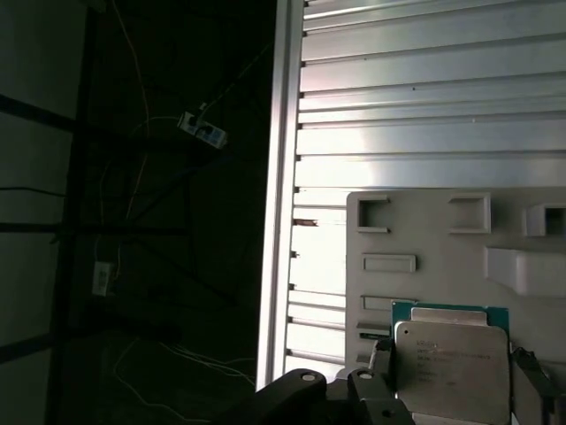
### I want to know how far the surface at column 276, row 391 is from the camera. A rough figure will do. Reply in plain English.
The camera is 0.12 meters from the surface at column 276, row 391.

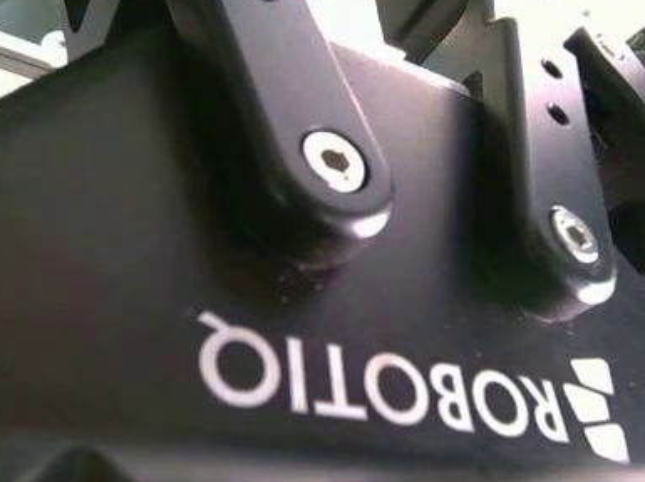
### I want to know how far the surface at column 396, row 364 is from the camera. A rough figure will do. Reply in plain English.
The camera is 0.08 meters from the surface at column 396, row 364.

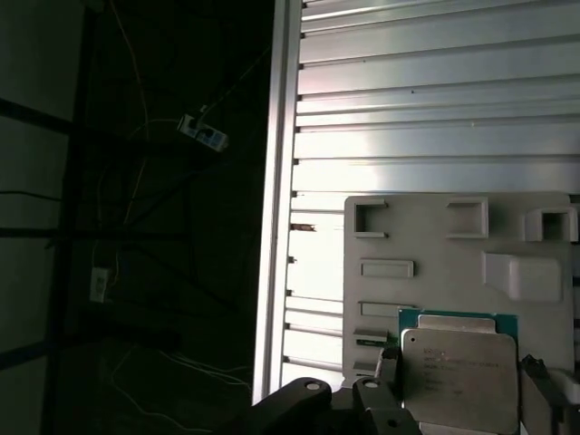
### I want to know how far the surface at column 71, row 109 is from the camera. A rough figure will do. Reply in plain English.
The camera is 1.61 meters from the surface at column 71, row 109.

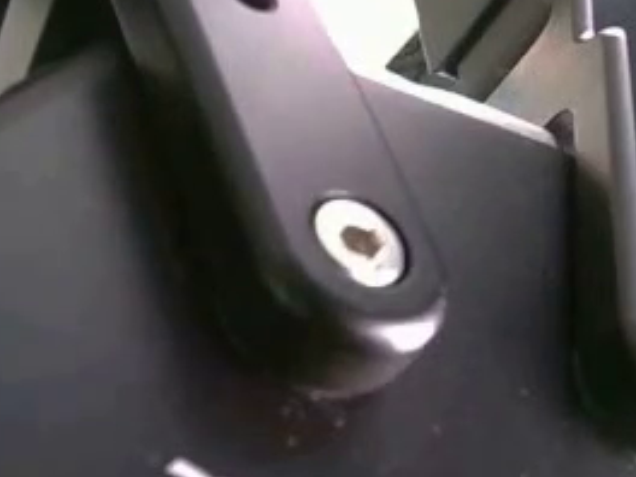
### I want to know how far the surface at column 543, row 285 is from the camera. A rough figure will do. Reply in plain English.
The camera is 0.10 meters from the surface at column 543, row 285.

